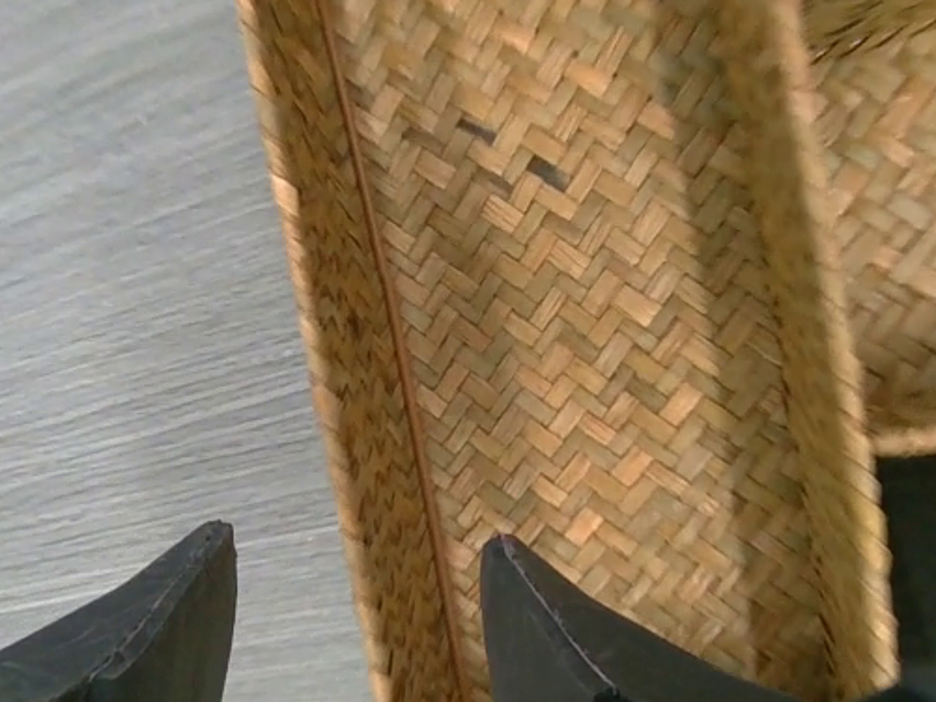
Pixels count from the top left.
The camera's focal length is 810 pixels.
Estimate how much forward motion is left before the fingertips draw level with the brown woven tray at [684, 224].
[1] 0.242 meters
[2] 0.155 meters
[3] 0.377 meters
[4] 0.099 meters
[4] 0.099 meters
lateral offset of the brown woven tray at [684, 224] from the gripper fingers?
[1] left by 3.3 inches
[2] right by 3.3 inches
[2] right by 3.3 inches
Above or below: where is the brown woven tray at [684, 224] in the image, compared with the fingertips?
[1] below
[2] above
[2] above
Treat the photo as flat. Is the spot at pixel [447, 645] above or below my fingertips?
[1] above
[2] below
[2] below
